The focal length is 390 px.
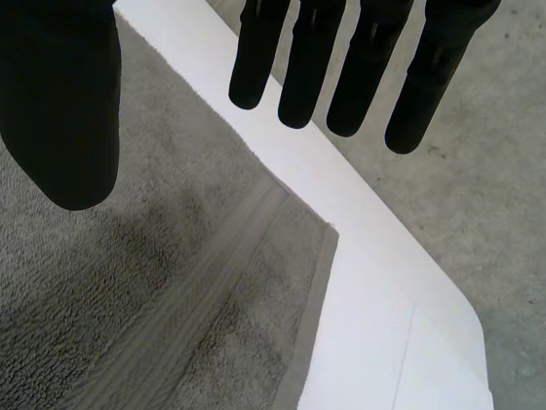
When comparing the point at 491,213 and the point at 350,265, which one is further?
the point at 491,213

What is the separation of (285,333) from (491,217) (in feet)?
1.38

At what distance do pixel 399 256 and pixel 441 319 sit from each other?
0.09 meters

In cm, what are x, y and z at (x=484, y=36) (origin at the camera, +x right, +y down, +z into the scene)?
(26.8, -21.4, 48.6)

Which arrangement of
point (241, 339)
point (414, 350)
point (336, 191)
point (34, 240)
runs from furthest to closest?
point (336, 191)
point (414, 350)
point (241, 339)
point (34, 240)

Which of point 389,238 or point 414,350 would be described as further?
point 389,238

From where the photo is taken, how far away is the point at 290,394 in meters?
0.23

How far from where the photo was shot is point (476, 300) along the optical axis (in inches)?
23.44

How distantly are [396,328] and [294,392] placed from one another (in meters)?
0.17

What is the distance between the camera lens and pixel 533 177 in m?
0.51

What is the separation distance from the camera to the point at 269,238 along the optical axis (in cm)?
31.8

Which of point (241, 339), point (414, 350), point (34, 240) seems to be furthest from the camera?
point (414, 350)

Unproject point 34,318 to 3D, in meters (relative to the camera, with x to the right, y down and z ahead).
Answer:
(-0.103, 0.049, 0.163)

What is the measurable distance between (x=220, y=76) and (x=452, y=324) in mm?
422

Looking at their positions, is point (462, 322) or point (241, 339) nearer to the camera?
point (241, 339)

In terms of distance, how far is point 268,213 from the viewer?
34.0cm

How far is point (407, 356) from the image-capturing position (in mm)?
360

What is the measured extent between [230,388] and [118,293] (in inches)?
3.09

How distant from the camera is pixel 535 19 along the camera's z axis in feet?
1.51

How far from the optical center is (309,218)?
0.39 meters

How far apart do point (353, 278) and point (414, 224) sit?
0.872 ft

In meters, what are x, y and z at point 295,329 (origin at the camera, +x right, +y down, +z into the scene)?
(0.016, 0.087, 0.274)

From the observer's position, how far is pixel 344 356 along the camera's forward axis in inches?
11.53
